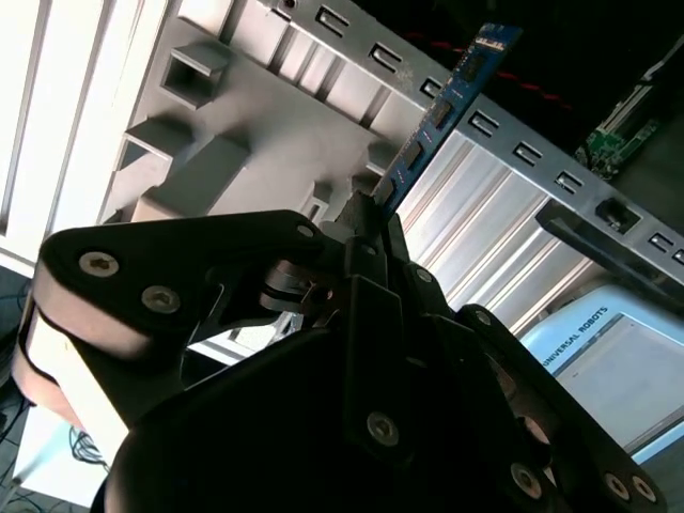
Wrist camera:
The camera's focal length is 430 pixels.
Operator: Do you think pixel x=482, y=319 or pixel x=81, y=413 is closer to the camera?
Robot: pixel x=81, y=413
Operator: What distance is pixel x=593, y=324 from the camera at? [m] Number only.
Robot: 0.377
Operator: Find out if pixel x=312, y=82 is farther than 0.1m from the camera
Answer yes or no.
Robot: Yes.
